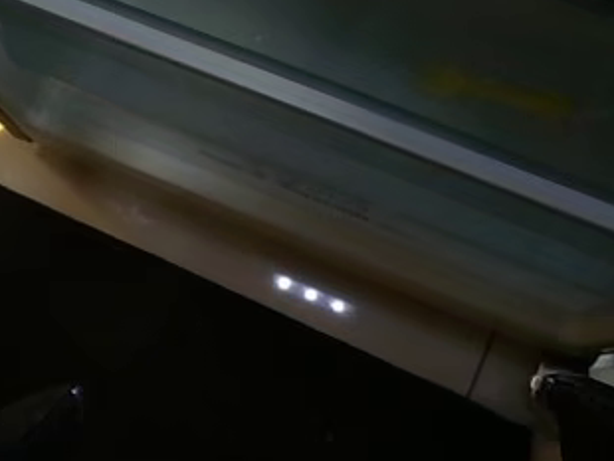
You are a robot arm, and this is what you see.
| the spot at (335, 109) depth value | 42 centimeters |
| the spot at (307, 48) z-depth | 45 centimeters |
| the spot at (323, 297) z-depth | 74 centimeters |
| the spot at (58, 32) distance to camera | 48 centimeters |
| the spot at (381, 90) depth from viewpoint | 44 centimeters |
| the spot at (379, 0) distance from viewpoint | 45 centimeters |
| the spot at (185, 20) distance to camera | 45 centimeters |
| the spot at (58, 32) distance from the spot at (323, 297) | 36 centimeters |
